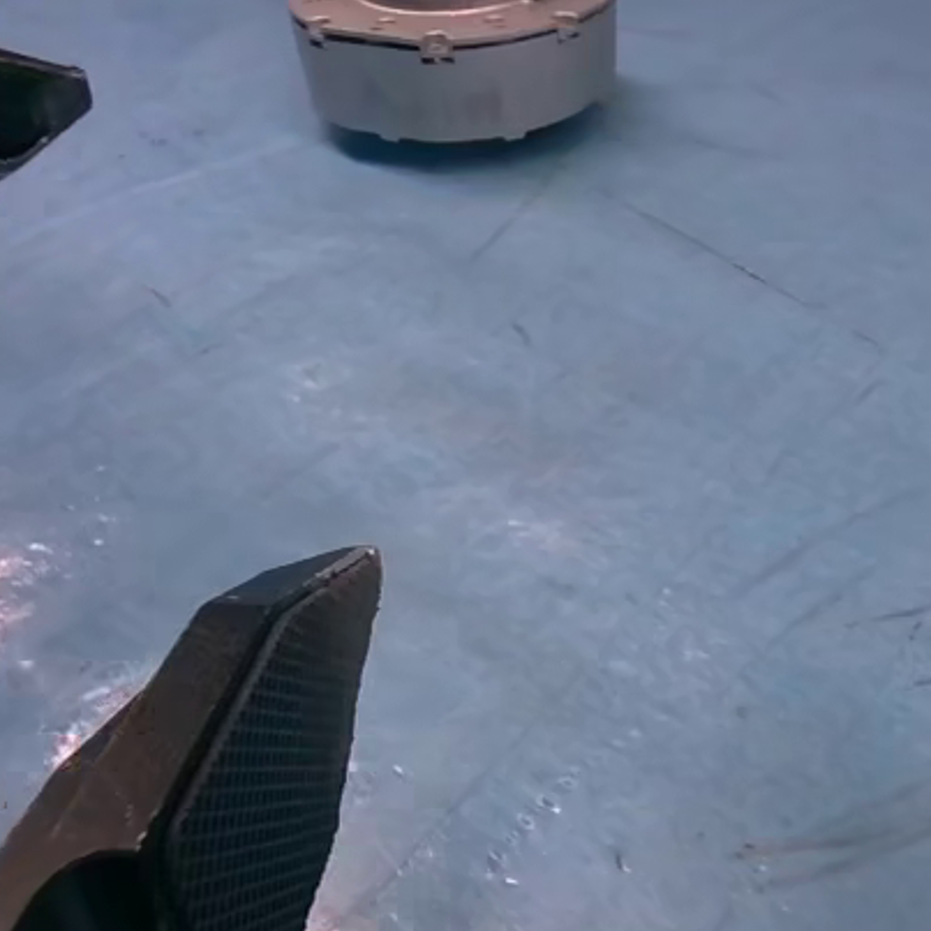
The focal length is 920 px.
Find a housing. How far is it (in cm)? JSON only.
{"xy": [451, 24], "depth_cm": 24.6}
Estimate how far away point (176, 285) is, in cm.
22.2
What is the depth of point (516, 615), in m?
0.150
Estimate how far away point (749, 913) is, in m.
0.116
